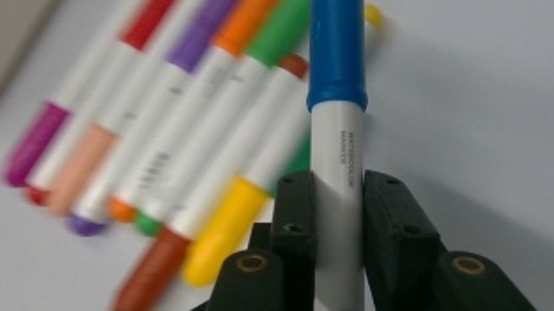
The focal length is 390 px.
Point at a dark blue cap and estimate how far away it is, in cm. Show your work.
Location: (335, 52)
Edge pixels: (311, 34), (364, 36)
Apparent size = sqrt((364 - 311)^2 + (36 - 34)^2) = 53 px
Real size: about 1.3 cm
Depth = focal length * real size / apparent size = 390 * 1.3 / 53 = 9.6 cm
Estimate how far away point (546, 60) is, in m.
0.149
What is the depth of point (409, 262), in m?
0.071
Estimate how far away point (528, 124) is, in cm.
14.6
